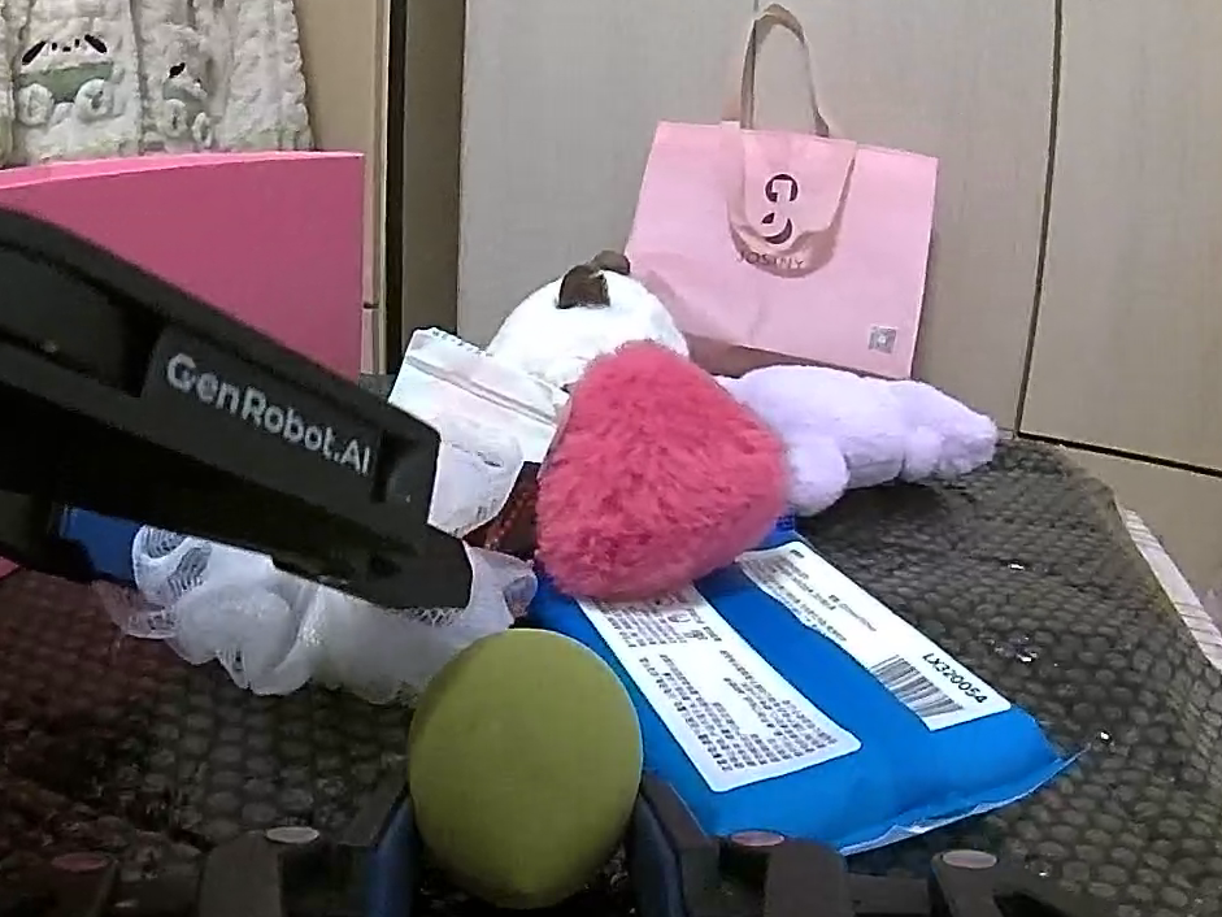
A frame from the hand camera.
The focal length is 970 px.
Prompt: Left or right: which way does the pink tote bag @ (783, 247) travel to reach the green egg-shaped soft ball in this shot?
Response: Left.

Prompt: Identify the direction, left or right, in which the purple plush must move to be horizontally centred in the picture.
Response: Left.

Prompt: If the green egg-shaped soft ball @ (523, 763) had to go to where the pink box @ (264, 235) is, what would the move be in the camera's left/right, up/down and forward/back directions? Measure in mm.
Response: Left by 99 millimetres, up by 157 millimetres, forward by 226 millimetres.

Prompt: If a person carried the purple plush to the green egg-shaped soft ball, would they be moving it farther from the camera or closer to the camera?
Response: Closer.

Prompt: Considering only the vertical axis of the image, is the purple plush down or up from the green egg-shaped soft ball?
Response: Up.

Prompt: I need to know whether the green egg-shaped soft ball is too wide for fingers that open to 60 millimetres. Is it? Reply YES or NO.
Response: NO.

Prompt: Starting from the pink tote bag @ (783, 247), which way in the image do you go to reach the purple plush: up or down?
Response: Down.

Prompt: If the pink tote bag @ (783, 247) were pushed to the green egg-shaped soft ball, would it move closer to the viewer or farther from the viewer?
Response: Closer.

